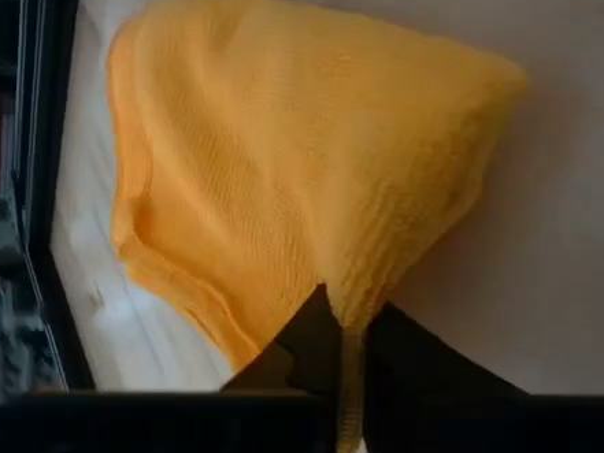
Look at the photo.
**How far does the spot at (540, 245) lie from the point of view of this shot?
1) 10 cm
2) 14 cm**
1

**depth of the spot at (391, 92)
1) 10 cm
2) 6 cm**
1

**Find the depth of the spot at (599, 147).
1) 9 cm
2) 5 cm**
1

